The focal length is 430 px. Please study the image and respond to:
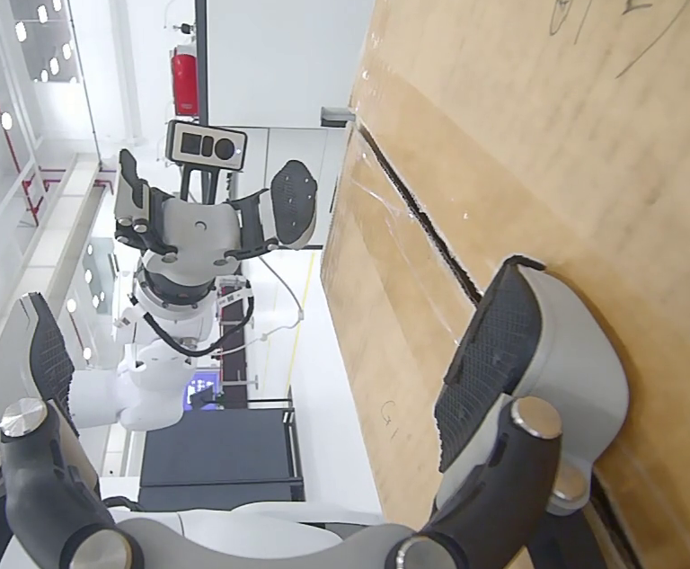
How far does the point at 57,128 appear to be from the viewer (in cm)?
555.2

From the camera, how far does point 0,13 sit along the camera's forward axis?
425.0 centimetres

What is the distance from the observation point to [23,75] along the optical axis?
4.870m

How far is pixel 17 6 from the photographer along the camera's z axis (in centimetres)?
443.7

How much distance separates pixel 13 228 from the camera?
4965mm

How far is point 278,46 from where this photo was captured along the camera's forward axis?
2.505 feet

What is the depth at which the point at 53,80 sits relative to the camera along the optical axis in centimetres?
512.4

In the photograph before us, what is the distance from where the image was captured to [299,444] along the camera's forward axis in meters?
2.403
